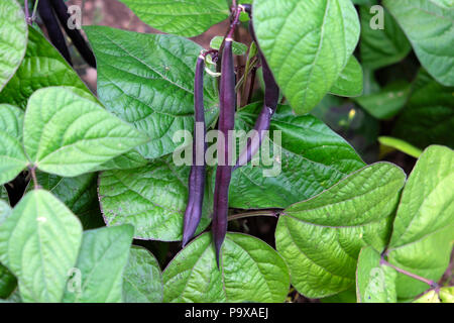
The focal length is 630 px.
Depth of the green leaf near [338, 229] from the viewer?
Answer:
41.2 cm.
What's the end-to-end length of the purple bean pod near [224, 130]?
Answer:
13.0 cm.
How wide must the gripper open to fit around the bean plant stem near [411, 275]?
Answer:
0.2 cm.
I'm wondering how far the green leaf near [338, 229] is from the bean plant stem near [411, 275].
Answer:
6.3 cm.
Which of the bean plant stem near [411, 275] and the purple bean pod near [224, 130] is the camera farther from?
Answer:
The bean plant stem.
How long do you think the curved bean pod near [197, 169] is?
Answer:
11.8 cm.
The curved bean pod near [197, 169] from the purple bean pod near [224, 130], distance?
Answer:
3.5 cm.
